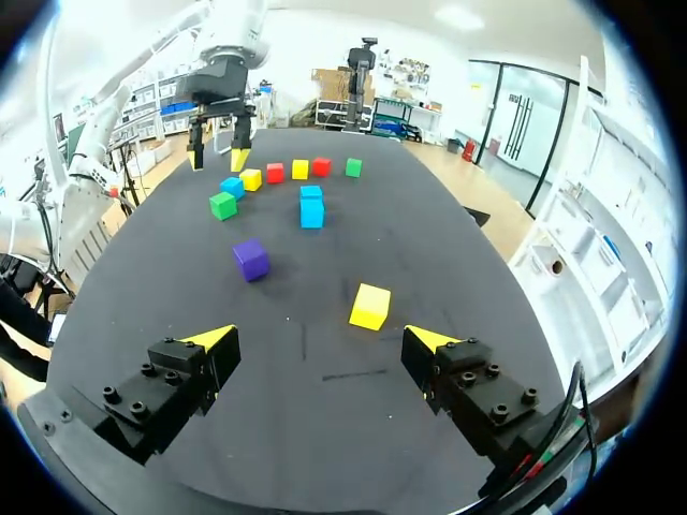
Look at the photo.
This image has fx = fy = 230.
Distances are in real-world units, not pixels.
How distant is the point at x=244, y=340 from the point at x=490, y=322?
0.280 m
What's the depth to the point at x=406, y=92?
3.568 m
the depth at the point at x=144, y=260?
0.236 m
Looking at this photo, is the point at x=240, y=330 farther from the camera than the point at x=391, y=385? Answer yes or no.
yes
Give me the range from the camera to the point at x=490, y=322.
0.220 m
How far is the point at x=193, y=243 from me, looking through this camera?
0.272 m
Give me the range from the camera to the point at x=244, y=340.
0.186 m
